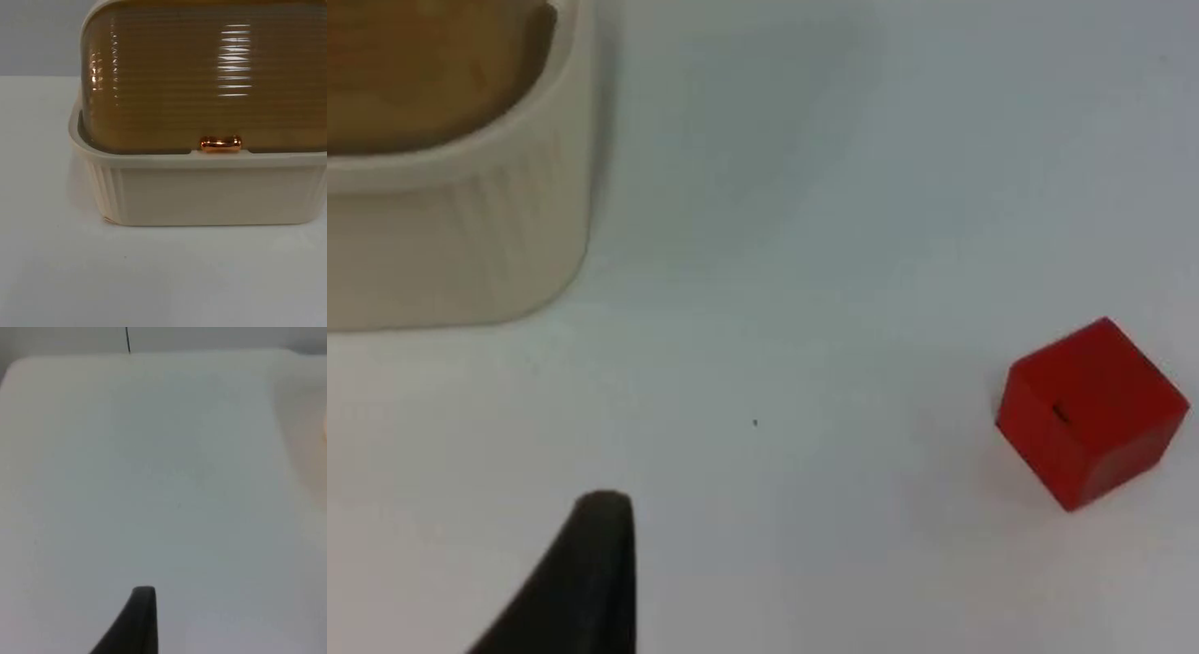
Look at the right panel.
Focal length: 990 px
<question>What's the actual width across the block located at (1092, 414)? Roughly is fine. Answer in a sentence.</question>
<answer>I'd say 65 mm.</answer>
